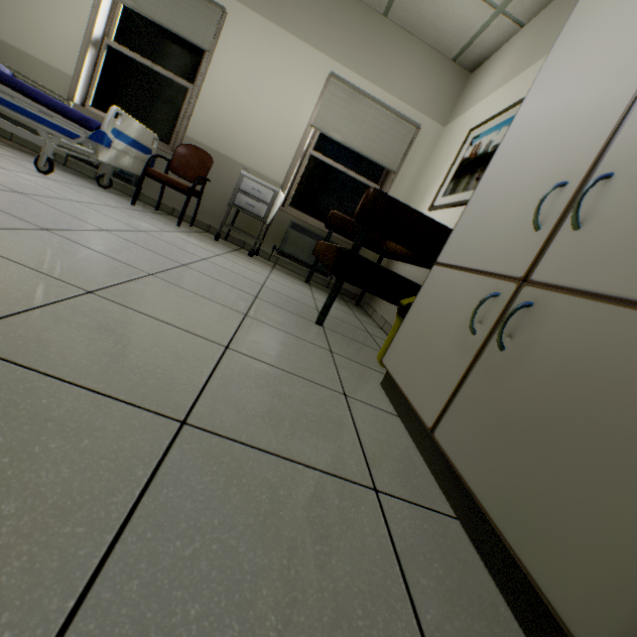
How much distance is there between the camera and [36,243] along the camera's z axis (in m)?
1.31

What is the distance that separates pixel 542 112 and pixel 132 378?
5.28 feet

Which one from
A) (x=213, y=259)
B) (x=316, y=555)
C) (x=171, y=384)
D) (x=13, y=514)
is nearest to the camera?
(x=13, y=514)

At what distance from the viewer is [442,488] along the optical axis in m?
0.94

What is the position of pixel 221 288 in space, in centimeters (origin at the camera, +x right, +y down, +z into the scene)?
(-59, -18, 196)

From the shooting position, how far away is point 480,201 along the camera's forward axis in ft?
4.38

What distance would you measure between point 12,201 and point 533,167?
242 cm

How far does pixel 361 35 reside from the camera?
397 centimetres

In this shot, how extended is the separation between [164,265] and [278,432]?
4.66 feet

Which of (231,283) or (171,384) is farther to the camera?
(231,283)

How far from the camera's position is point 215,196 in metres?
4.30

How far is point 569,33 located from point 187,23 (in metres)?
4.28

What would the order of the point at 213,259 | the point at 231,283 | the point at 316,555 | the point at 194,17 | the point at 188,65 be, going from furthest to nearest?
the point at 188,65 → the point at 194,17 → the point at 213,259 → the point at 231,283 → the point at 316,555

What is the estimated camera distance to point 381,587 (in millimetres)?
571

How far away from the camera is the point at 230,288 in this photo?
2063 mm

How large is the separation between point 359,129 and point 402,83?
79cm

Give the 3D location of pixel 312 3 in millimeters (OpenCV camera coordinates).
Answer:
(-69, -3766, 3847)

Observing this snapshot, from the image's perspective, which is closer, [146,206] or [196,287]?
[196,287]

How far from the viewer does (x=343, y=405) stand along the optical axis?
1199 millimetres

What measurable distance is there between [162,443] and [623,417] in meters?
0.85

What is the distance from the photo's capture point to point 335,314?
2.91 meters

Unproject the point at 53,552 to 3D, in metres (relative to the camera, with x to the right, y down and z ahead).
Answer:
(-0.33, 0.30, 0.41)

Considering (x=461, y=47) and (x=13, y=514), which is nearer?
(x=13, y=514)
